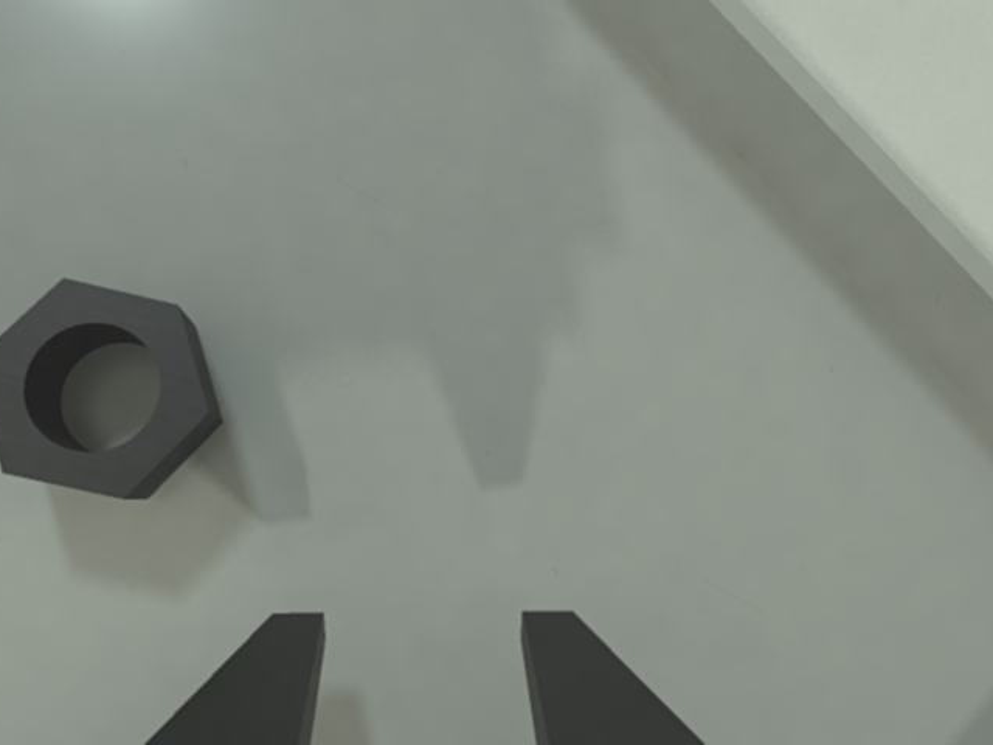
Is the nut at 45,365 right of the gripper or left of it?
Left, judging by the image.

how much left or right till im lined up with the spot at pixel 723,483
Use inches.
Roughly 1.8 inches to the right for the spot at pixel 723,483.

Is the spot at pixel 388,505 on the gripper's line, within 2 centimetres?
Yes

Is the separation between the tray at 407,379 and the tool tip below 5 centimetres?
Yes

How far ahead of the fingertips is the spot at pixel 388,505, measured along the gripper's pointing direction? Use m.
Around 0.018 metres forward.

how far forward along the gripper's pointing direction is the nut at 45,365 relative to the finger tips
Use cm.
1.6 centimetres in the pointing direction.

